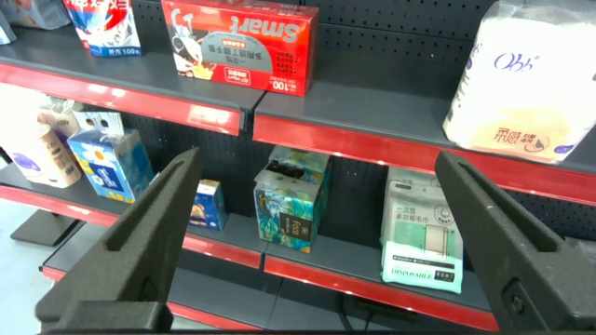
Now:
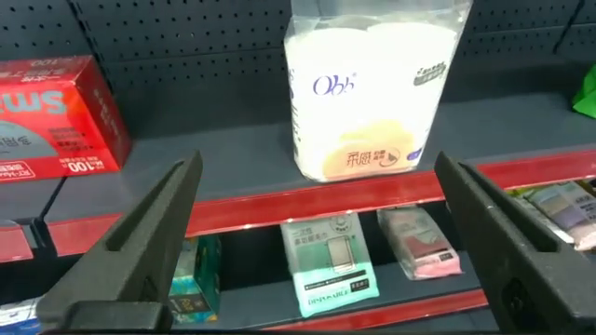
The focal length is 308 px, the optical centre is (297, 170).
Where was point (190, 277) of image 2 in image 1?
[311, 204]
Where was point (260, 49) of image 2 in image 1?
[429, 36]
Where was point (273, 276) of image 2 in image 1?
[364, 240]
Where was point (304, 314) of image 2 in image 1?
[384, 279]
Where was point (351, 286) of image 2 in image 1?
[436, 273]
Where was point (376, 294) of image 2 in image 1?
[457, 291]
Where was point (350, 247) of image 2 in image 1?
[447, 239]
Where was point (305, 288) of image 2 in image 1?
[393, 257]
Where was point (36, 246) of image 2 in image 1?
[242, 128]
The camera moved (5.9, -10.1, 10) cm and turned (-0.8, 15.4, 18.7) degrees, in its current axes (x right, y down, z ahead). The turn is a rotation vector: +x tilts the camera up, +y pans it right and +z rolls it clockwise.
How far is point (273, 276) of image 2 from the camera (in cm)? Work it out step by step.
Same point in image 1: (364, 240)
Lens distortion: small
Corrected for the turn = (364, 240) rotated by (0.8, -15.4, -18.7) degrees = (299, 222)
Parallax in y = 222 − 276 = -54 px
Pixels from centre = 222 − 170 = 52 px
Depth = (focal length × move down − pixels from centre × move ahead) / parallax = (308 × (-10.1) − 52 × 10) / (-54) = (-3110.8 − 520) / (-54) = -3630.8 / (-54) = 67.2 cm
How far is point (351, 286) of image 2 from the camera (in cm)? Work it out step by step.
Same point in image 1: (436, 273)
Lens distortion: small
Corrected for the turn = (436, 273) rotated by (0.8, -15.4, -18.7) degrees = (368, 227)
Parallax in y = 227 − 286 = -59 px
Pixels from centre = 227 − 170 = 57 px
Depth = (focal length × move down − pixels from centre × move ahead) / parallax = (308 × (-10.1) − 57 × 10) / (-59) = (-3110.8 − 570) / (-59) = -3680.8 / (-59) = 62.4 cm
